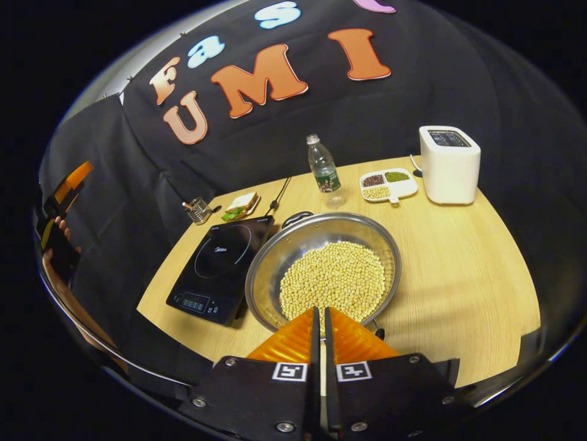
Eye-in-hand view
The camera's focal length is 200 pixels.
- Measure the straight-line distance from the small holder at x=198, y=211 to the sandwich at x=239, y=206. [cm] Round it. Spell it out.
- twenty-five centimetres
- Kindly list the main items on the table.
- Pan of pale round beans, black cooktop, bottle, divided dish, white appliance, small metal holder, food resembling a sandwich
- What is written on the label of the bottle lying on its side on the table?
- The bottle is standing upright rather than lying on its side, and the writing on its label is too small to read.
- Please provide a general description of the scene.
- Several kitchen-related items are arranged on a light wooden table in front of dark fabric with colorful letters on it. An orange-fingered gripper extends from the bottom of the view towards a metal pan.
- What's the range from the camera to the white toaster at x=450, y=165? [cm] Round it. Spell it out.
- twenty-nine centimetres
